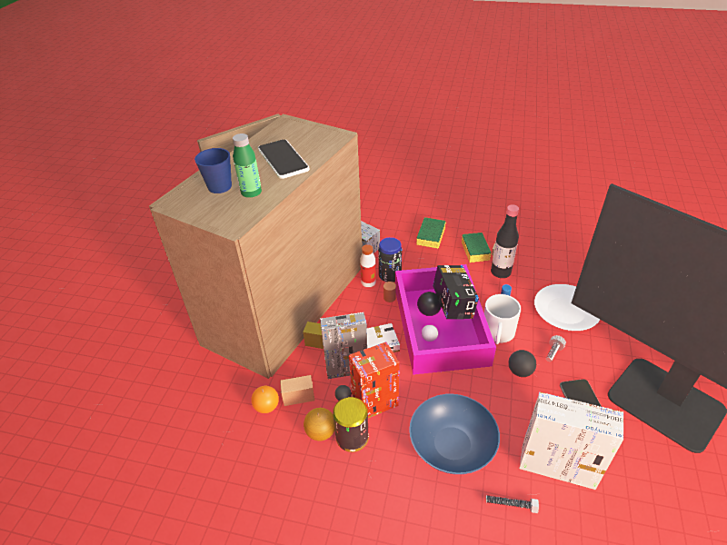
How far does the camera sit from the bowl at 454,434? (in meters) A rough figure will do. Number only. -> 1.2
Is the gap between the camera and the mug at 505,311 smaller than 2.6 m? -> Yes.
Can you estimate how far the mug at 505,311 is from the bottle at 245,166? (in meters) A rough figure will do. Number only. -> 0.8
Please tell me the depth of the box at 297,391 as seen from the camera. (in meters) A rough figure will do. Number only. -> 1.3
whats closer to the camera the point at 588,109 or the bottle at 245,166 -> bottle at 245,166
Is it the case that the point at 385,300 lies farther from the camera than the point at 280,301? -> Yes.
What's the depth of the point at 430,81 in this frame? (in meters) A rough figure will do. Number only. -> 2.6
How far away from the viewer does the point at 443,454 sit? (in meters) A rough figure will do. Number only. -> 1.2
